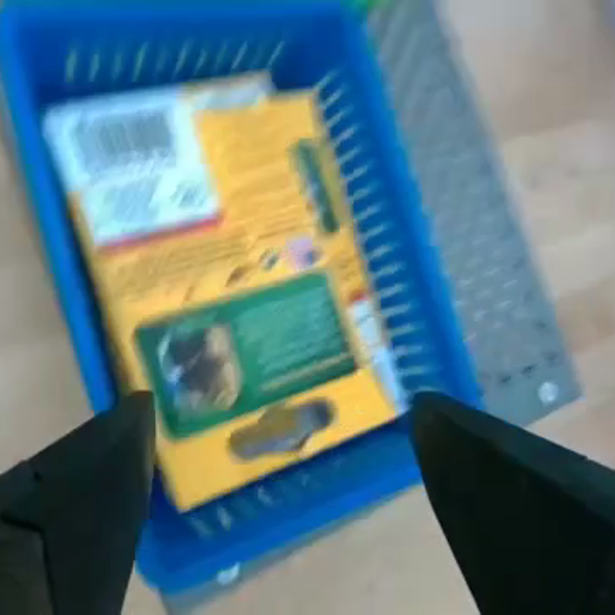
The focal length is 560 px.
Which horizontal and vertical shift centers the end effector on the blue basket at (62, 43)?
Left 3.0 inches; up 3.2 inches.

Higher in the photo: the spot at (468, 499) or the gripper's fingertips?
The gripper's fingertips.

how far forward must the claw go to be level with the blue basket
5.3 inches.

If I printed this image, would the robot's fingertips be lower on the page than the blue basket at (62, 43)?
Yes.

